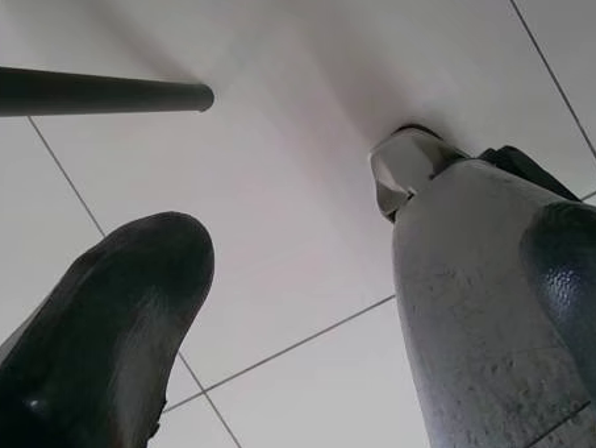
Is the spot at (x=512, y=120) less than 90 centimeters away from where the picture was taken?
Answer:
Yes.
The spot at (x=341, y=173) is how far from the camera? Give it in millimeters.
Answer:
The z-distance from the camera to the spot at (x=341, y=173) is 618 millimeters.
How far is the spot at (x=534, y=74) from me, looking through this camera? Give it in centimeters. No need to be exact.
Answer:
Relative to the camera, the spot at (x=534, y=74) sits at a depth of 56 centimeters.
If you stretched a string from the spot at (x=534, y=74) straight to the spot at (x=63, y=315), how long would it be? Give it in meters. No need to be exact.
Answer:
The spot at (x=534, y=74) and the spot at (x=63, y=315) sit about 0.59 meters from each other.
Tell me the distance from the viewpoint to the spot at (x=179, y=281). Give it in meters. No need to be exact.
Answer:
The z-distance from the camera to the spot at (x=179, y=281) is 0.09 meters.
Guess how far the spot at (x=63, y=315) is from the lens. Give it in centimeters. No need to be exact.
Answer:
The spot at (x=63, y=315) has a depth from the camera of 7 centimeters.
